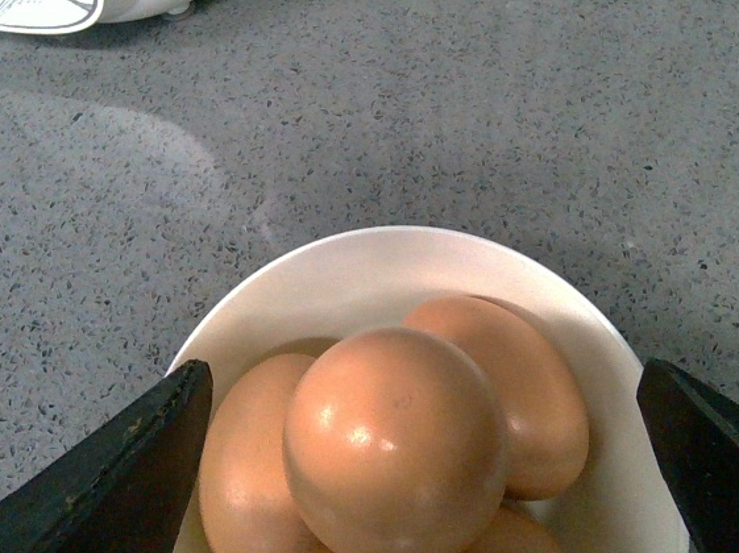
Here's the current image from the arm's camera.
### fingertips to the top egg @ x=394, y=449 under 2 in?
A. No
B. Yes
B

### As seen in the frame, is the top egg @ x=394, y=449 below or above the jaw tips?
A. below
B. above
A

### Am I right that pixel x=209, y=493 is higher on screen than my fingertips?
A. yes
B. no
B

